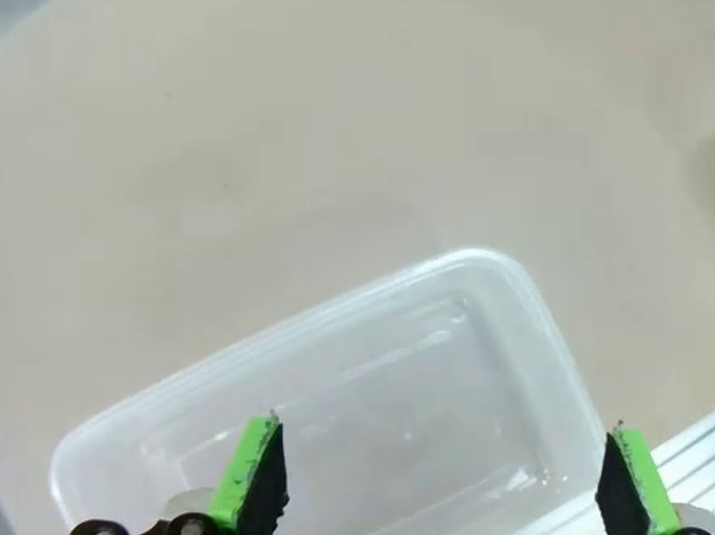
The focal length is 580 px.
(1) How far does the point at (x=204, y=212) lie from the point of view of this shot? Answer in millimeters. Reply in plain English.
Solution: The point at (x=204, y=212) sits 437mm from the camera.
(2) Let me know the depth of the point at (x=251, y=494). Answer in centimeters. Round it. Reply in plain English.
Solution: The point at (x=251, y=494) appears at a camera distance of 11cm.
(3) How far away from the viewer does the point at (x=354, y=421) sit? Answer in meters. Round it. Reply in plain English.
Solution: The range from the camera to the point at (x=354, y=421) is 0.42m.
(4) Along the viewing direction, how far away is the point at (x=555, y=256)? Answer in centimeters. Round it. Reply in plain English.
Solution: Seen from the camera, the point at (x=555, y=256) lies at a depth of 42cm.
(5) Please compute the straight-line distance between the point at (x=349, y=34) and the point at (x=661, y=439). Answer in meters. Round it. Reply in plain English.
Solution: A string stretched from the point at (x=349, y=34) to the point at (x=661, y=439) would measure 0.40m.
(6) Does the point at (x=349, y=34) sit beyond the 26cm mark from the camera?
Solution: yep
